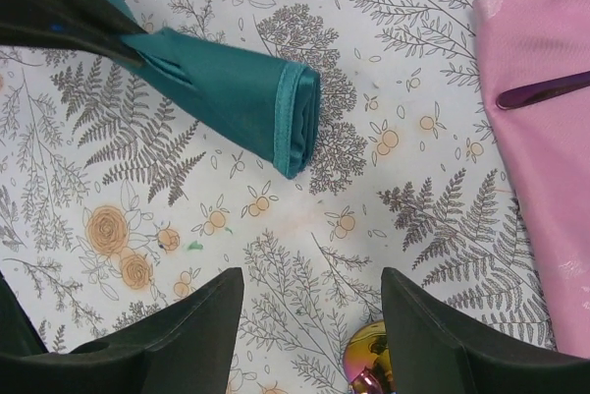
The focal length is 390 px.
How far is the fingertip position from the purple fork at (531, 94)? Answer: I'd put it at 0.174 metres.
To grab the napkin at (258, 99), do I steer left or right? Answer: For the napkin at (258, 99), it's left.
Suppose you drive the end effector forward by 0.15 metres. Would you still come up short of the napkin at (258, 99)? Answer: no
